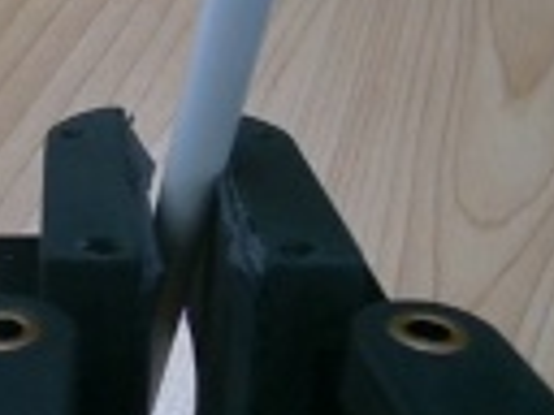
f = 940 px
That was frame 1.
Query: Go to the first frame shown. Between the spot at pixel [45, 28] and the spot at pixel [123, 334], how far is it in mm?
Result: The vector from the spot at pixel [123, 334] to the spot at pixel [45, 28] has a length of 188 mm.
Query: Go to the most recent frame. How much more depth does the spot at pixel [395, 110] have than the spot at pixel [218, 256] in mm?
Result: Along the depth axis, the spot at pixel [395, 110] lies beyond the spot at pixel [218, 256] by 148 mm.
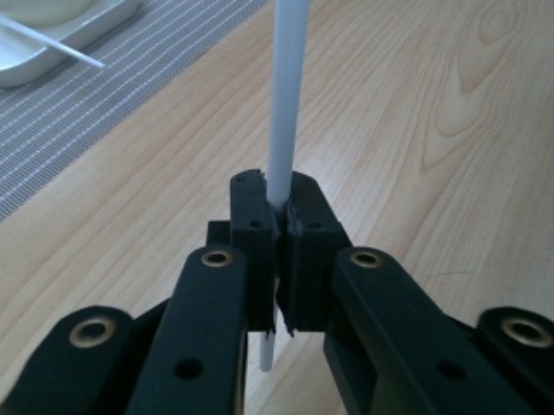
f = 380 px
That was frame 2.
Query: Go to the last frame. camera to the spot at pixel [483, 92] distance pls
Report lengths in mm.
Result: The spot at pixel [483, 92] sits 234 mm from the camera.
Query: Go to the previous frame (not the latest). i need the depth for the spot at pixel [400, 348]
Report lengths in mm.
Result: The estimated depth of the spot at pixel [400, 348] from the camera is 76 mm.
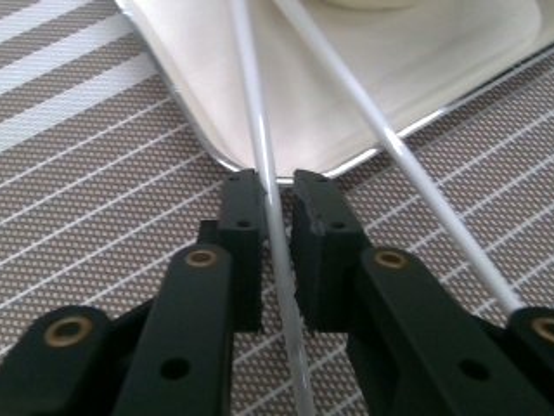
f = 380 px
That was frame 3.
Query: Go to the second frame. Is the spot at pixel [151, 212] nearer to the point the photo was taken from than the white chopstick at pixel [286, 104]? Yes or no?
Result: no
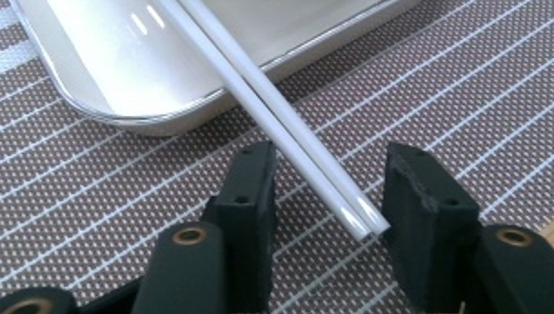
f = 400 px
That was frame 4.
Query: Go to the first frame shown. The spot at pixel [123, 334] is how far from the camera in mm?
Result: From where the picture was taken, the spot at pixel [123, 334] is about 81 mm away.
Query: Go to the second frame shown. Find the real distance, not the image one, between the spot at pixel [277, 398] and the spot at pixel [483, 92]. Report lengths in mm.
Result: In the real scene, the spot at pixel [277, 398] and the spot at pixel [483, 92] are separated by 209 mm, point to point.
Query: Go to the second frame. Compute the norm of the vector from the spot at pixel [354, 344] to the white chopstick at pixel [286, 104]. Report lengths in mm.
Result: The distance of the spot at pixel [354, 344] from the white chopstick at pixel [286, 104] is about 51 mm.
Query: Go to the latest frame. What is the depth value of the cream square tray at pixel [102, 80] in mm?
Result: The camera's distance to the cream square tray at pixel [102, 80] comes out to 142 mm.
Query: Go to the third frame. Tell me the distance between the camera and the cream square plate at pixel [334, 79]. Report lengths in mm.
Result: Seen from the camera, the cream square plate at pixel [334, 79] lies at a depth of 134 mm.
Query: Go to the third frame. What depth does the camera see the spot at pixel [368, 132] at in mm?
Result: The camera is separated from the spot at pixel [368, 132] by 131 mm.
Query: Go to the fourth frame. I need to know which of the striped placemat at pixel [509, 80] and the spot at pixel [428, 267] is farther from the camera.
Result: Comparing how far the striped placemat at pixel [509, 80] and the spot at pixel [428, 267] are from the camera, the farther is the striped placemat at pixel [509, 80].
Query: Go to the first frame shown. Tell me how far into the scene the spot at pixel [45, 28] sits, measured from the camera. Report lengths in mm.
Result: The estimated depth of the spot at pixel [45, 28] from the camera is 251 mm.
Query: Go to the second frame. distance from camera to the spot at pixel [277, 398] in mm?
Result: The spot at pixel [277, 398] is at a depth of 139 mm.
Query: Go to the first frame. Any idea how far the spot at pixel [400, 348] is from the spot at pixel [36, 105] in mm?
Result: The segment joining the spot at pixel [400, 348] and the spot at pixel [36, 105] has a length of 176 mm.
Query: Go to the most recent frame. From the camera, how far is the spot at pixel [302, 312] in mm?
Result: Along the camera's viewing axis, the spot at pixel [302, 312] is 99 mm out.
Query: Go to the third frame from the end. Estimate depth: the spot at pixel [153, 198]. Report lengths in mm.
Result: The spot at pixel [153, 198] appears at a camera distance of 192 mm.
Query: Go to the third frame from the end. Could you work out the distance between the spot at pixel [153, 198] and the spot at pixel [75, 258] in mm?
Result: Measured point to point, the spot at pixel [153, 198] and the spot at pixel [75, 258] are 48 mm apart.
